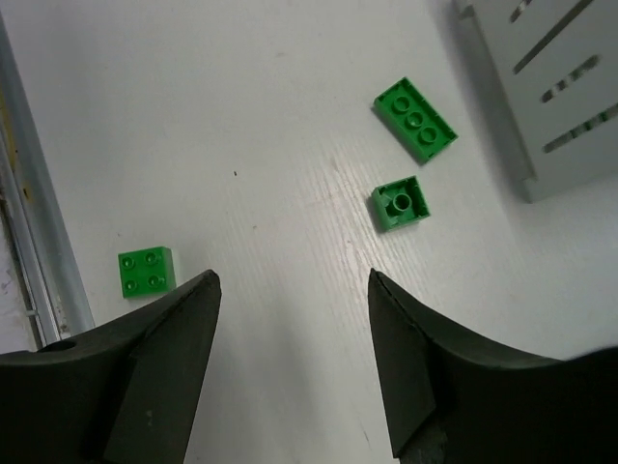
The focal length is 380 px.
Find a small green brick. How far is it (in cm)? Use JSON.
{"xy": [147, 270], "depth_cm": 26.2}
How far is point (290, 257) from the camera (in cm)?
28.5
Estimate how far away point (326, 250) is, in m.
0.287
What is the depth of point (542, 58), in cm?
24.5
